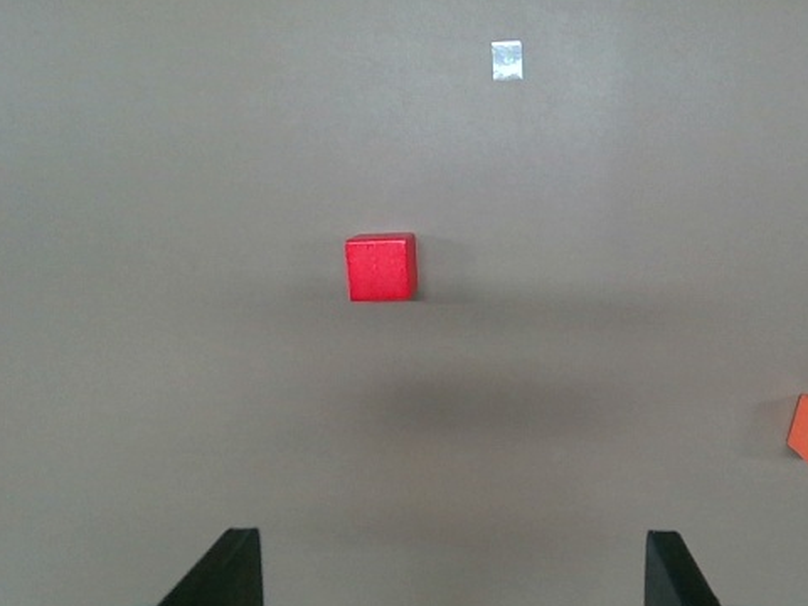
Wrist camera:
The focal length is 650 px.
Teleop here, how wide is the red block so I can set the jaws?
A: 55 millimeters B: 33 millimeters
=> A
